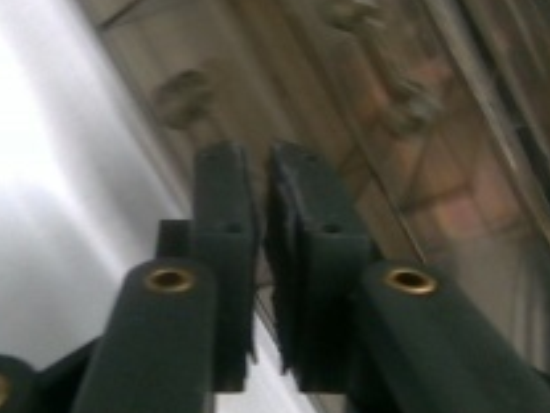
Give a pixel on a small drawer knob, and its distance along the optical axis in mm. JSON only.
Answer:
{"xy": [183, 99], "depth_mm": 127}

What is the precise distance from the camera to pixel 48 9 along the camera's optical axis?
0.392ft

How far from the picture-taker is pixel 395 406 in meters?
0.068

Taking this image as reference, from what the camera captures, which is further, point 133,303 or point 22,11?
point 22,11

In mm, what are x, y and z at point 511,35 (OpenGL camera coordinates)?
(45, 33, -114)

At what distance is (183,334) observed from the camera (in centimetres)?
6.1

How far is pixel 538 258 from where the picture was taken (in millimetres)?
134

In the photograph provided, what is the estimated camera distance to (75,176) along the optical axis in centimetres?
11.3

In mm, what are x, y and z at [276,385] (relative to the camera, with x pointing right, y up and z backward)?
(0, -43, -144)

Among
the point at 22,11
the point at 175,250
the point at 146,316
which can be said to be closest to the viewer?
the point at 146,316

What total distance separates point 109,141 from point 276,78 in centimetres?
3.9

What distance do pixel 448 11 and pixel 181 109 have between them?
0.059m

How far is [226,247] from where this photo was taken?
7.7 cm

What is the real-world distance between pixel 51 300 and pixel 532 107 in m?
0.100

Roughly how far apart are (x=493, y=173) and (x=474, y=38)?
29 mm

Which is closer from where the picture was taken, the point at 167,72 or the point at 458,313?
the point at 458,313

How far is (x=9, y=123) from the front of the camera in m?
0.103

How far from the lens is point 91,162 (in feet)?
0.386
